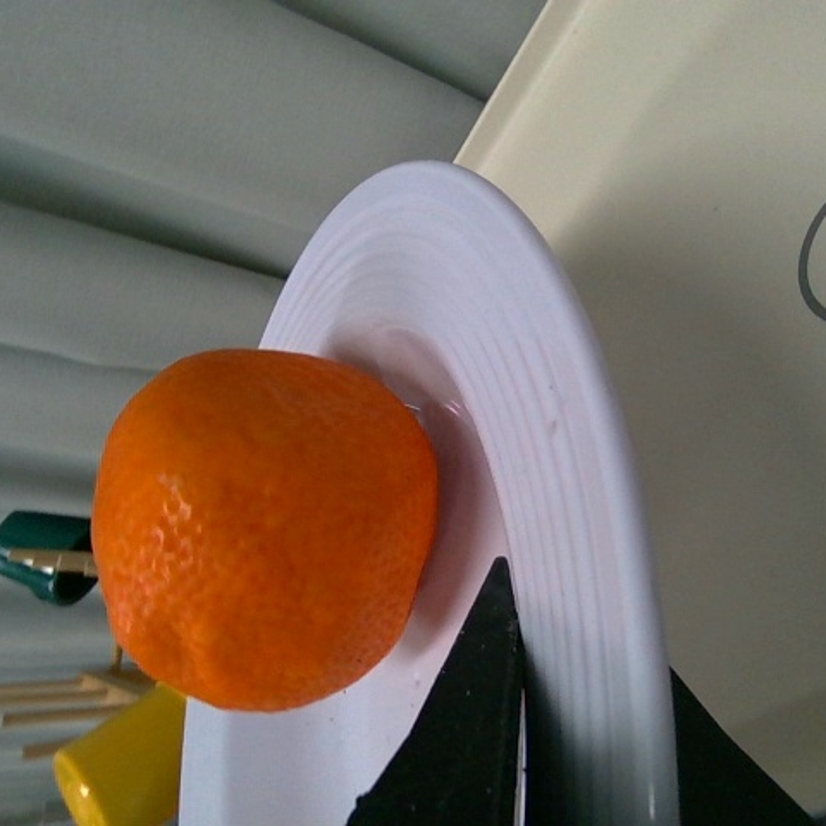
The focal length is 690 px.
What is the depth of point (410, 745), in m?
0.065
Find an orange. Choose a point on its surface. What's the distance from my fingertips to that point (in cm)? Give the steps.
Where the fingertips would meet: pixel (517, 575), depth ≈ 10.0 cm
Orange: pixel (265, 503), depth ≈ 11.0 cm
Forward = object depth - fingertip depth = 11.0 - 10.0 = 1.0 cm
Right of the fingertips ≈ -4.0 cm
Down from the fingertips ≈ -0.9 cm
Distance = sqrt(forward^2 + right^2 + down^2) = sqrt(1.0^2 + (-4.0)^2 + (-0.9)^2) = 4.2 cm
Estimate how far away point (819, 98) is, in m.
0.157
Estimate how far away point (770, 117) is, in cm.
16.9
